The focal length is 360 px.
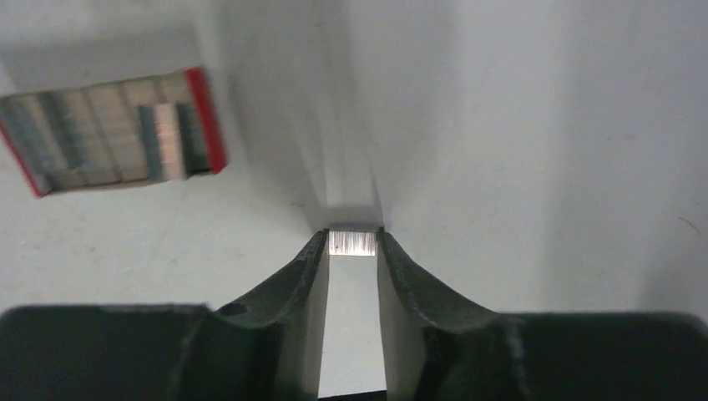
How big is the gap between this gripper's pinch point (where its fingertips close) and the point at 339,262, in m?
0.015

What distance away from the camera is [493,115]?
13.4cm

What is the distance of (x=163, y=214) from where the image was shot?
5.77 inches

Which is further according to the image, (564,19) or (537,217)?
(537,217)

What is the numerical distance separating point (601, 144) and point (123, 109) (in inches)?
6.92

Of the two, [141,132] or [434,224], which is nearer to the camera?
[141,132]

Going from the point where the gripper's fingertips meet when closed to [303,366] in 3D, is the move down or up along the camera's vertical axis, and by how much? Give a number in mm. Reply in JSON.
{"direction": "down", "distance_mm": 19}

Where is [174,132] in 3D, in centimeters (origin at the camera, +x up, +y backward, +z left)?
(2.3, -12.0, 6.1)

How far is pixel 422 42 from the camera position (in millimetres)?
123

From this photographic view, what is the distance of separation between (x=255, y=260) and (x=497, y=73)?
0.400 ft

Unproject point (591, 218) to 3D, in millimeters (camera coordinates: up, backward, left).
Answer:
(-8, -152, -100)

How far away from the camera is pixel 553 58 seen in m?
0.126

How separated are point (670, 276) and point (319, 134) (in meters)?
0.174

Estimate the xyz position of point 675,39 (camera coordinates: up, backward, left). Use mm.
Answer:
(56, -124, -111)

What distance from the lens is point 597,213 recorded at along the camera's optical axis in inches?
5.96

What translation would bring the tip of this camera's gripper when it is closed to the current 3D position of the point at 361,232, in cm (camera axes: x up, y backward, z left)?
(0.4, -0.2, -0.4)

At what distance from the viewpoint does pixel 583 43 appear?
0.407ft

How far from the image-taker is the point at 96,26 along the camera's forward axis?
118 mm

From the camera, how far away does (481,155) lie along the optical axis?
0.459 ft

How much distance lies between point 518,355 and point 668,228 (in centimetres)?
17.3

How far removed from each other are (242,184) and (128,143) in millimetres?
41

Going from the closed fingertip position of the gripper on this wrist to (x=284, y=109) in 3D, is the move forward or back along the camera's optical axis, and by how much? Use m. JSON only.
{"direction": "back", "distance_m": 0.019}

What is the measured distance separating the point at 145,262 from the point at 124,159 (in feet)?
0.167

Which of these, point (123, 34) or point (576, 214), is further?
point (576, 214)

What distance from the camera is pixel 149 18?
4.64 inches
